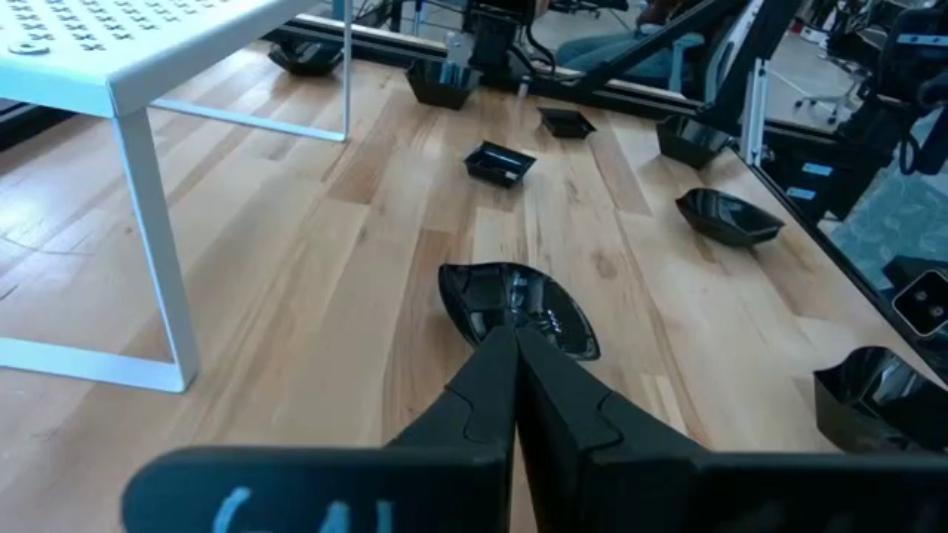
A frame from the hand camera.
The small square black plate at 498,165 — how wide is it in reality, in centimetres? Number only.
5.7
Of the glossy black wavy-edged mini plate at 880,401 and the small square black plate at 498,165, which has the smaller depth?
glossy black wavy-edged mini plate
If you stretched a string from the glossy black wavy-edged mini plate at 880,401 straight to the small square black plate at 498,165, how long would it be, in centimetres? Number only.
34.4
